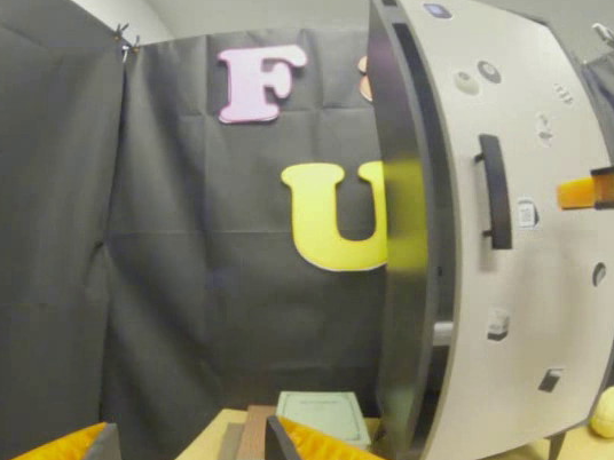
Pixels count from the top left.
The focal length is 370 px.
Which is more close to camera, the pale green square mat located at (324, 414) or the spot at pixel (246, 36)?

The pale green square mat located at (324, 414) is nearer the lens.

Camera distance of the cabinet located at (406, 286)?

Close to 62.6 centimetres.

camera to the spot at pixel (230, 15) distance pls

Looks like 240.3 centimetres.

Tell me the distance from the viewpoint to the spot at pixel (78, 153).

The spot at pixel (78, 153) sits about 87.8 centimetres away.

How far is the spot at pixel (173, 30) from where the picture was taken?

It's about 255.4 centimetres away.

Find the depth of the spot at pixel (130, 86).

It's about 109.5 centimetres away.

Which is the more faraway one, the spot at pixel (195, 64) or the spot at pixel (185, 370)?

It's the spot at pixel (195, 64).

